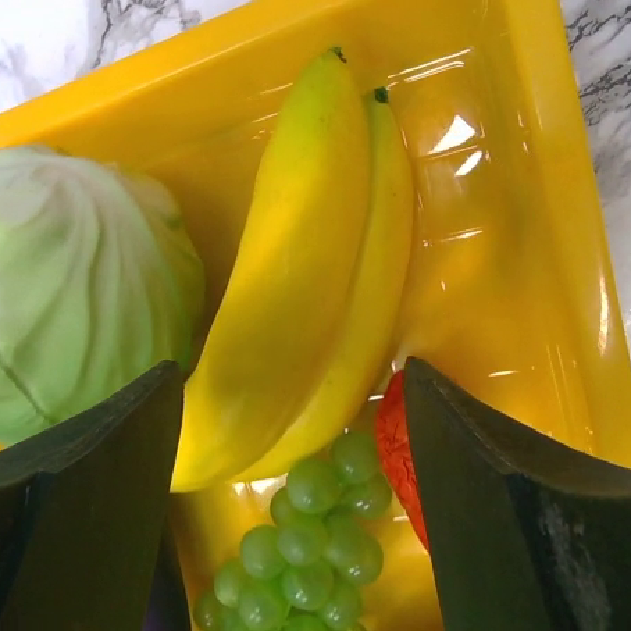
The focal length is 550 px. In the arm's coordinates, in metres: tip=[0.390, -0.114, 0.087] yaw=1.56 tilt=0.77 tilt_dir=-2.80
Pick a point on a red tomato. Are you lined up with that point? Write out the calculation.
Red tomato: pixel (391, 428)
Spot straight below the gripper: (311, 357)
Offset right in the picture ~ 0.020 m
Offset up in the picture ~ -0.030 m
Picture right, in the arm's axes = (cos(yaw), sin(yaw)) = (cos(1.56), sin(1.56)) = (0.011, 1.000)
Picture up, in the arm's axes = (-sin(yaw), cos(yaw)) = (-1.000, 0.011)
Move = offset right * picture right + offset up * picture up = 0.020 * (0.011, 1.000) + (-0.030) * (-1.000, 0.011) = (0.030, 0.020) m
Goal = tip + move = (0.390, -0.114) + (0.030, 0.020) = (0.420, -0.094) m
Length of the move = sqrt(0.030**2 + 0.020**2) = 0.036 m
Lined up (within 0.02 m)? 0.036 >= 0.02, so no
